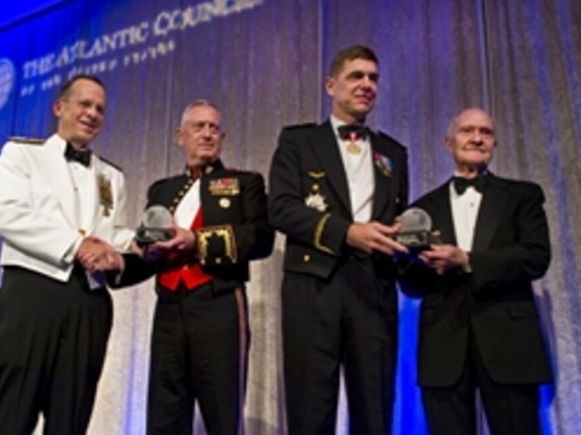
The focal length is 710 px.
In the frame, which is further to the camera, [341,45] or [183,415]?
[341,45]

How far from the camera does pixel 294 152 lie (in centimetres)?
239

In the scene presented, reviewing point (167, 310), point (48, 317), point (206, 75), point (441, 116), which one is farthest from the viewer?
point (206, 75)

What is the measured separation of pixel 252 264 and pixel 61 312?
188cm

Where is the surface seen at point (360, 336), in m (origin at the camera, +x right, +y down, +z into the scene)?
(0.21, 0.36, 2.12)

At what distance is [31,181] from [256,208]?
814 mm

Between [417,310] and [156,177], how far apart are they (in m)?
2.00

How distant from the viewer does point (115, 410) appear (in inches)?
168

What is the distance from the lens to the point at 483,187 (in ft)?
8.22

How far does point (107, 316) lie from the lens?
7.42 ft

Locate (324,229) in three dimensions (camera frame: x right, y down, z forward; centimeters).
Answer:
(10, 4, 215)

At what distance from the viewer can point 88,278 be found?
219 cm

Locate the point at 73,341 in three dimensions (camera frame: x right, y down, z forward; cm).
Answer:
(-65, 37, 213)

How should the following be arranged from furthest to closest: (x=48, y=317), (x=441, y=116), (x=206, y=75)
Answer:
(x=206, y=75)
(x=441, y=116)
(x=48, y=317)

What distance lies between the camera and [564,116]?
3256mm

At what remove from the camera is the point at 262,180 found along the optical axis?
109 inches

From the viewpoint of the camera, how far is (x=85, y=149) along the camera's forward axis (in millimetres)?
2488

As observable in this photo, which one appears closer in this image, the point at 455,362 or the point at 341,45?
the point at 455,362

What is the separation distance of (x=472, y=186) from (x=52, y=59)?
3845 mm

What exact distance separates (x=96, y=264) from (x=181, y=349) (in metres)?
0.50

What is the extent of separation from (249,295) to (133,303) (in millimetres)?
888

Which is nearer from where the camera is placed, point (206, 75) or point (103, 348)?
point (103, 348)

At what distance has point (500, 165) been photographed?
3.36 meters
